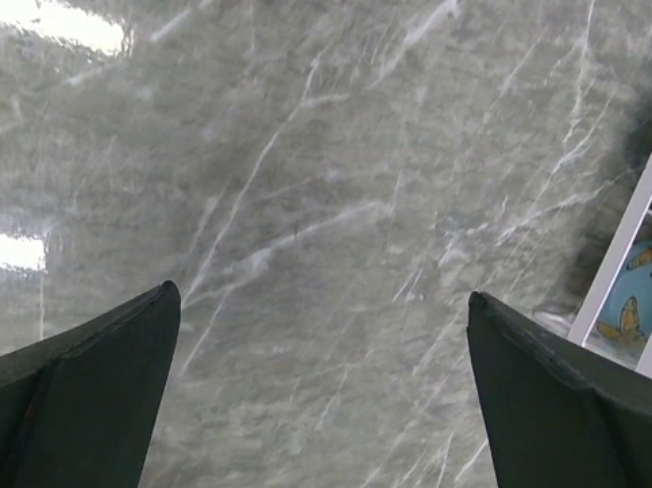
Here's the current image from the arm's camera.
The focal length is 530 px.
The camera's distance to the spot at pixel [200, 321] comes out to 31.0 centimetres.
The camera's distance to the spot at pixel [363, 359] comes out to 36.1 centimetres.
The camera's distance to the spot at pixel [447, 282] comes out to 37.0 centimetres.
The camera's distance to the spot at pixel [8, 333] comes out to 27.3 centimetres.
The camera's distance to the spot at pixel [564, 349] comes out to 9.9 centimetres.
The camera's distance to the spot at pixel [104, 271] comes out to 28.2 centimetres.
